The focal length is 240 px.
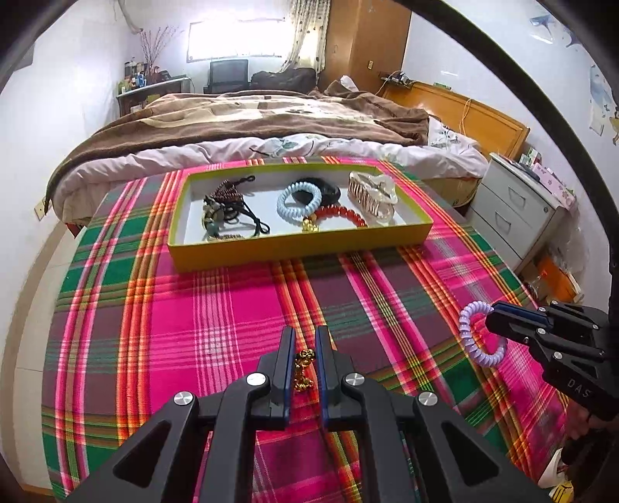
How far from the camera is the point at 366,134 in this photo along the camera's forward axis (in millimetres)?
835

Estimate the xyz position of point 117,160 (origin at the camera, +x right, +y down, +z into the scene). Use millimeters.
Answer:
(-540, -314, 458)

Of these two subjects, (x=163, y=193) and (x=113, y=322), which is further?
(x=163, y=193)

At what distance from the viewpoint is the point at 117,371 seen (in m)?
0.126

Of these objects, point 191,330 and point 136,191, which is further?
point 136,191

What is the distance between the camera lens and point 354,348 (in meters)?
0.171

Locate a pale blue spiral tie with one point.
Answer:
[299,201]

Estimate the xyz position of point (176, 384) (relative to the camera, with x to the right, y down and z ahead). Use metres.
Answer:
(-0.090, 0.079, 0.133)

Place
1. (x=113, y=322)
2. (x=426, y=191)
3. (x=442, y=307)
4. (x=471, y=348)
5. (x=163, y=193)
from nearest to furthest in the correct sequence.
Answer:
(x=471, y=348)
(x=113, y=322)
(x=442, y=307)
(x=163, y=193)
(x=426, y=191)

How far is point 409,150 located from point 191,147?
776 mm

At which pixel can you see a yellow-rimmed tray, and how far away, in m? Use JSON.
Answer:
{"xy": [302, 248], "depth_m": 0.218}

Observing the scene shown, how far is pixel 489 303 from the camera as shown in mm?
217

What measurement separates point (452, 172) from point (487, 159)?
54.8cm

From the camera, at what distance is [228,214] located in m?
0.253

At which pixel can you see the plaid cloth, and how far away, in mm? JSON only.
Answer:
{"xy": [217, 310], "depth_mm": 179}

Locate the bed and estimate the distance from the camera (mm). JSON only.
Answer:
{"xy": [248, 116], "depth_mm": 820}

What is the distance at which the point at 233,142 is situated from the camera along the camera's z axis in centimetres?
58.2

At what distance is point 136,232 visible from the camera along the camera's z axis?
229 millimetres

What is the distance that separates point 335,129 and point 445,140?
644 mm

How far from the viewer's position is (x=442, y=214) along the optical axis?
0.339m

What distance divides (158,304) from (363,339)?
17.2cm

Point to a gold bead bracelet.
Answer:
(300, 368)
